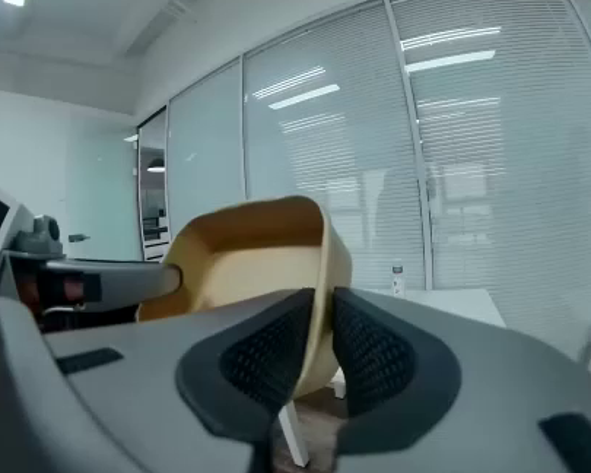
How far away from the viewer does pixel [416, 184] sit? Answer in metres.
0.899 m.
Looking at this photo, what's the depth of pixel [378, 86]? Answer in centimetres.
88.0 cm.
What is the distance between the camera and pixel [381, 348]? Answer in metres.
0.077 m.
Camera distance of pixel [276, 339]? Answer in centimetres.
8.7 cm.
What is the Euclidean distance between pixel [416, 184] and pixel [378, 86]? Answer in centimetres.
53.8 cm.
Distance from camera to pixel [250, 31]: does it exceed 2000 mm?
No.
